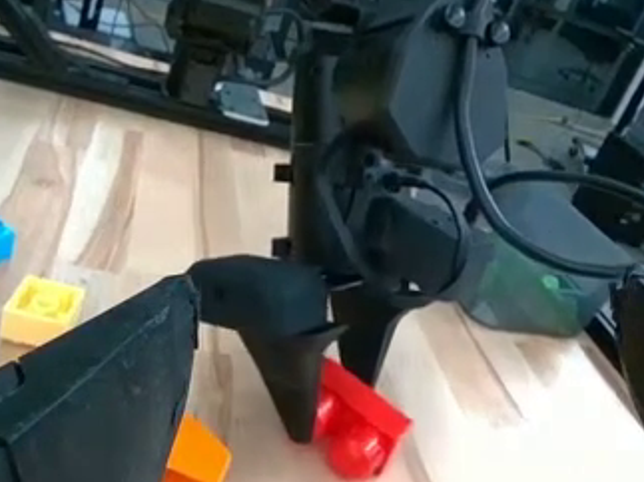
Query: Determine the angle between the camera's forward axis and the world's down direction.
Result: 62°
